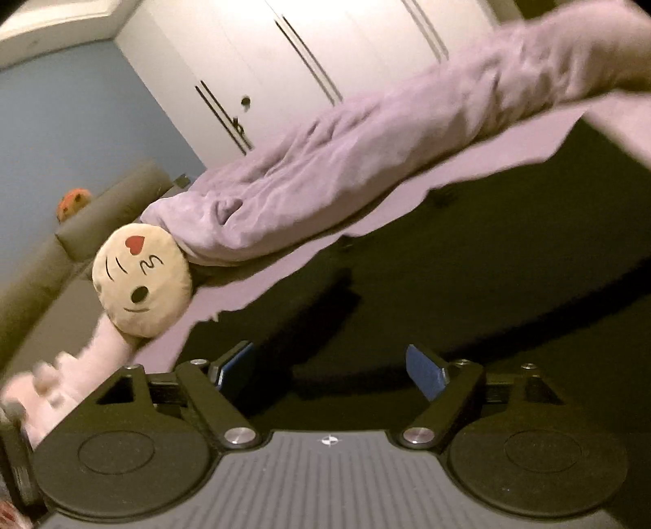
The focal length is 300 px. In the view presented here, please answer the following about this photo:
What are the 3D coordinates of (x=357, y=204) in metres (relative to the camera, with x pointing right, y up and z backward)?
(0.047, 0.124, -0.504)

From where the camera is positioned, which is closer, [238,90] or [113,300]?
[113,300]

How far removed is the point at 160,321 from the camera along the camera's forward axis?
651 mm

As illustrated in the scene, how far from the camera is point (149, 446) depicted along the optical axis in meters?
0.05

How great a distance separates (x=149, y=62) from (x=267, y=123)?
4.081 ft

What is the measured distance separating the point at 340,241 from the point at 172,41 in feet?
7.92

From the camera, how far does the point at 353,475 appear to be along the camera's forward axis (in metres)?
0.05

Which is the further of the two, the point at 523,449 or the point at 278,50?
the point at 278,50

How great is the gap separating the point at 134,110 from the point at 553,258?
2647 millimetres

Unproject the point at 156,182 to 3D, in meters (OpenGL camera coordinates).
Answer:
(-1.030, 0.566, -1.528)

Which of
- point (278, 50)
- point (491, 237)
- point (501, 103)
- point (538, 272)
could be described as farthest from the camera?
point (278, 50)

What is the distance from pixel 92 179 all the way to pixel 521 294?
219.2 cm

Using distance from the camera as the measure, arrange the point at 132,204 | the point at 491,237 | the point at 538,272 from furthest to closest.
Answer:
1. the point at 132,204
2. the point at 491,237
3. the point at 538,272

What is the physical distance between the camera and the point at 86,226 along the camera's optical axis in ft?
3.53

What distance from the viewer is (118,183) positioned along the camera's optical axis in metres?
1.35

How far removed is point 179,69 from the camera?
5.640 feet

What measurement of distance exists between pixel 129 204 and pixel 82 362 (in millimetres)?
1075

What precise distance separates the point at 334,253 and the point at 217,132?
2.12 m

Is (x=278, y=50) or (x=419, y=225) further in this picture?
(x=278, y=50)

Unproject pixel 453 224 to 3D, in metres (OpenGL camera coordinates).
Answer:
(0.135, 0.058, -0.311)

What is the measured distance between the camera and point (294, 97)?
178.0 centimetres

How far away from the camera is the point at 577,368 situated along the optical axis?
0.403 ft

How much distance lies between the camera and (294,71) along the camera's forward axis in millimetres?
1670
